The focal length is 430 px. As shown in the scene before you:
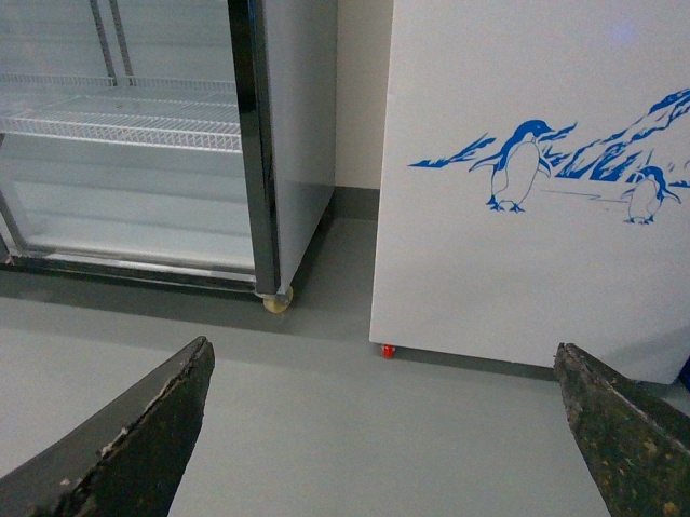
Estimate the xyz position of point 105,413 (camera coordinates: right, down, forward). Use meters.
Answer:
(-0.040, 0.026, 0.072)

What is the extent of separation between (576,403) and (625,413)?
0.047 feet

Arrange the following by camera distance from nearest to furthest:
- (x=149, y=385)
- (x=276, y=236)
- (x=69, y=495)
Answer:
(x=69, y=495) < (x=149, y=385) < (x=276, y=236)

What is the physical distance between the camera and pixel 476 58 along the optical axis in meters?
0.520

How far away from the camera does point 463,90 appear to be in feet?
1.759

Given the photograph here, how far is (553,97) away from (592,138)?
0.071 m

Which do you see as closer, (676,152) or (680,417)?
(680,417)

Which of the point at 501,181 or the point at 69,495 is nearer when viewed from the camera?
the point at 69,495

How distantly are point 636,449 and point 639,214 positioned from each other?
0.589 m

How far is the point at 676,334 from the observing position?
2.035ft

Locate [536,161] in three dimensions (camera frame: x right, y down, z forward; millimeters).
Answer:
(246, -125, 553)

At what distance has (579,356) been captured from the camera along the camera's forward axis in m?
0.091

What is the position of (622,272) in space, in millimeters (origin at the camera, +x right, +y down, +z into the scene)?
(381, 19, 587)

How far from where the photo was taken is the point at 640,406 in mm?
75

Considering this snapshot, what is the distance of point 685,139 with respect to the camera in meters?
0.506

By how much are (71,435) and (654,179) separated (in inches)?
25.31

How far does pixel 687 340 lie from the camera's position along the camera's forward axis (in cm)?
62.4

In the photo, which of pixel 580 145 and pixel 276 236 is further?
pixel 276 236

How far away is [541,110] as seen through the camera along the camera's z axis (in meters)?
0.527

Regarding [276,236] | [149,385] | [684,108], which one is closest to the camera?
[149,385]

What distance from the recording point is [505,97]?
1.740ft

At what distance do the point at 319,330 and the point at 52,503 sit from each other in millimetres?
921

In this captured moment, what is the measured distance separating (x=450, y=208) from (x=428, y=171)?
6.4 cm
